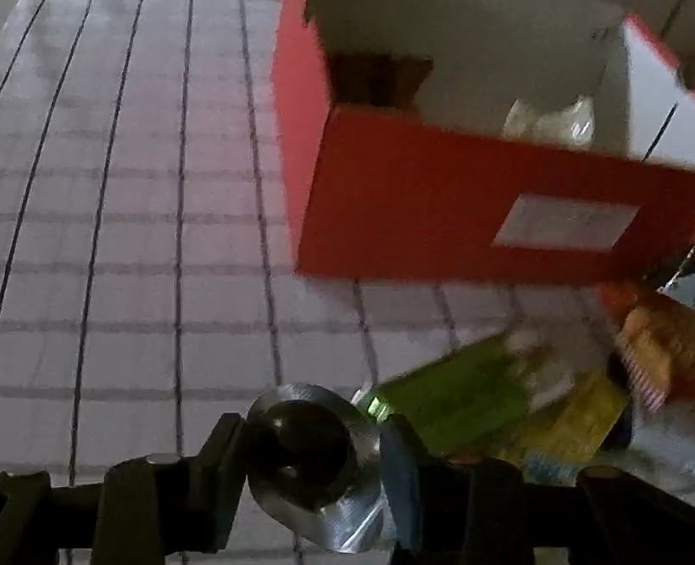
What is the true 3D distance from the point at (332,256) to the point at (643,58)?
~30.8 centimetres
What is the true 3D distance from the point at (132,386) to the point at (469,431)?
~15.7 centimetres
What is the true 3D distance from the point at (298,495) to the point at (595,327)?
~27.4 centimetres
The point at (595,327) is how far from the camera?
~36.3 centimetres
